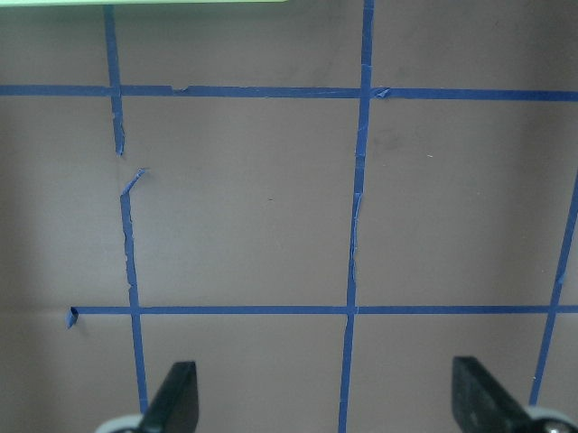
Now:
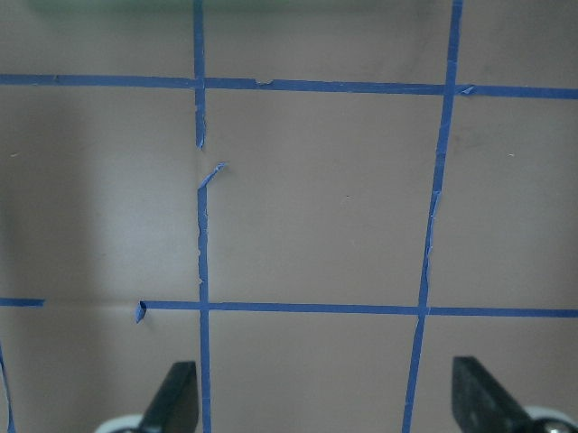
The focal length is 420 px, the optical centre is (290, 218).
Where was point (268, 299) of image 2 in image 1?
[198, 303]
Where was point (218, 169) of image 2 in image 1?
[139, 175]
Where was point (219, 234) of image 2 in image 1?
[145, 240]
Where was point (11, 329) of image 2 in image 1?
out of view
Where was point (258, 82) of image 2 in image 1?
[174, 89]
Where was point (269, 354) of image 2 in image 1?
[203, 356]
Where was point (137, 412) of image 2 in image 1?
[76, 416]
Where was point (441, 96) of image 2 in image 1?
[357, 100]
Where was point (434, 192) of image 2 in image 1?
[356, 194]
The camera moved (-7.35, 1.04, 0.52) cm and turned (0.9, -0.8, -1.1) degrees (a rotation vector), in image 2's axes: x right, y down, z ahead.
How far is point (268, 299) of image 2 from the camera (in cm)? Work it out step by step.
Same point in image 1: (198, 303)
Lens distortion: small
With the camera's turn undone = (198, 303) rotated by (-0.9, 0.8, 1.1) degrees = (202, 308)
Disparity in x = 202 - 268 = -66 px
Pixels from centre = 202 - 290 = -88 px
Depth = (focal length · move right - pixels from centre · move ahead) / disparity = (420 · (-7.35) - (-88) · 0.52) / (-66) = (-3087 - (-45.76)) / (-66) = -3041.24 / (-66) = 46.1 cm
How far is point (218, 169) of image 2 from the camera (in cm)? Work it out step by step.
Same point in image 1: (139, 175)
Lens distortion: small
With the camera's turn undone = (139, 175) rotated by (-0.9, 0.8, 1.1) degrees = (147, 179)
Disparity in x = 147 - 218 = -71 px
Pixels from centre = 147 - 290 = -143 px
Depth = (focal length · move right - pixels from centre · move ahead) / disparity = (420 · (-7.35) - (-143) · 0.52) / (-71) = (-3087 - (-74.36)) / (-71) = -3012.64 / (-71) = 42.4 cm
